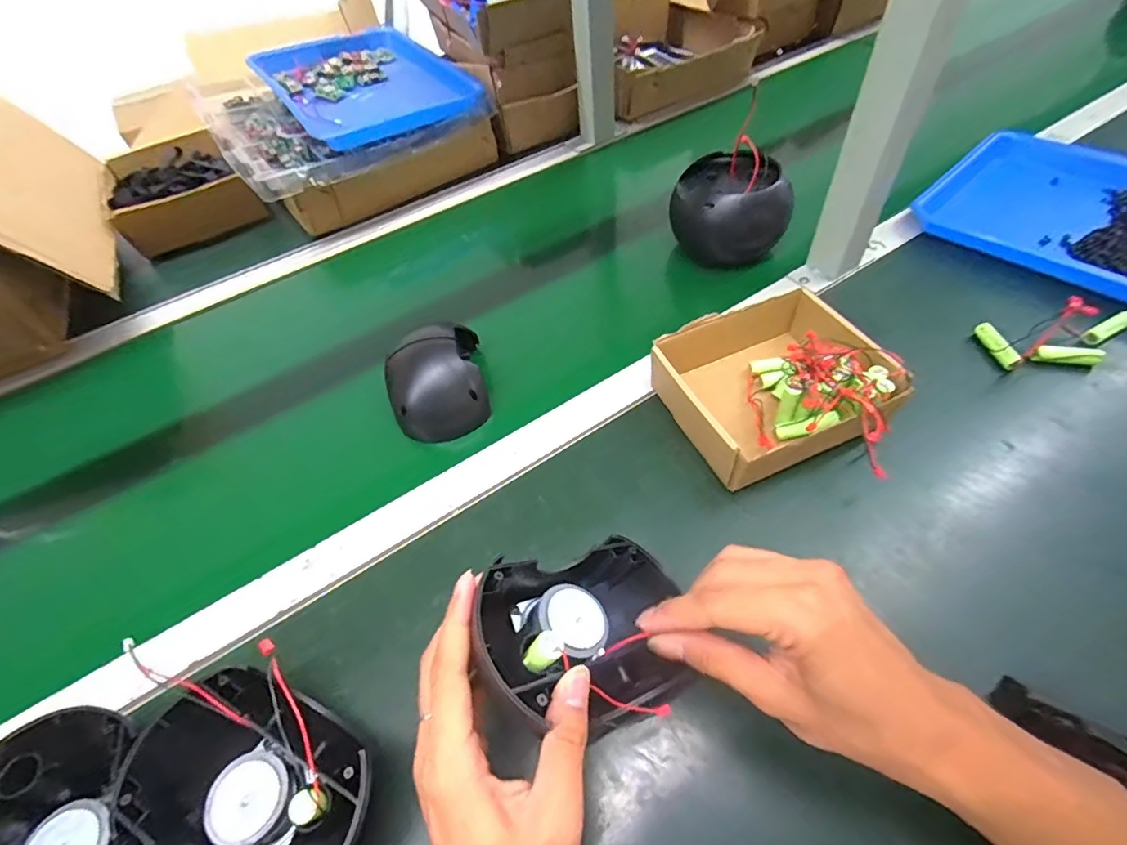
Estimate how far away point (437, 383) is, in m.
0.47
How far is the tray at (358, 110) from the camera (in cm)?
79.3
